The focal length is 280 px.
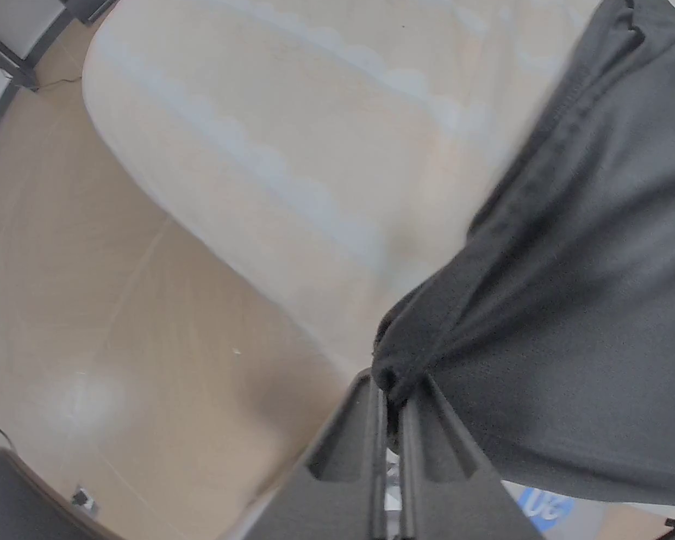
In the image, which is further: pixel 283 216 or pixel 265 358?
pixel 265 358

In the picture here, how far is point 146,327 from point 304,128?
2.208 feet

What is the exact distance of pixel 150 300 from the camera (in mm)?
611

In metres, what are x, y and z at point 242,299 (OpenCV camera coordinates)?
(-0.193, 0.062, 0.574)

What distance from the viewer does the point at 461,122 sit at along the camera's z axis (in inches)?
4.43

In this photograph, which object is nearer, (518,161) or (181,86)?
(518,161)

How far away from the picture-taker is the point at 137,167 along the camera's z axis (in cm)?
17.3

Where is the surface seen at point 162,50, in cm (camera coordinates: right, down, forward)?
(-12.5, -13.8, 14.2)

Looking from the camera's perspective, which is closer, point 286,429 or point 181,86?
point 181,86

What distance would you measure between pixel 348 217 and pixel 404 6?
0.14 meters

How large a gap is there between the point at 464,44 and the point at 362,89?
6.7cm

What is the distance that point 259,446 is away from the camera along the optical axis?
560 millimetres

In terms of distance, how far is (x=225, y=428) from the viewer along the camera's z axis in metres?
0.57

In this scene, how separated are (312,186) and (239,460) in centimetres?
66.6

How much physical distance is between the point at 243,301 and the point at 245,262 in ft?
1.50

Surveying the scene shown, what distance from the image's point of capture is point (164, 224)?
23.98 inches

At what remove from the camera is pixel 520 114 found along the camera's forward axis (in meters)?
0.11

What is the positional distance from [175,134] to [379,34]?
0.13 meters

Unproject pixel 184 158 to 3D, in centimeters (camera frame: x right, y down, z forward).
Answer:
(-8.5, -5.7, 13.9)

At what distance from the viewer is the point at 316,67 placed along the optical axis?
0.12 metres

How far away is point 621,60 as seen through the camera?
0.09 meters
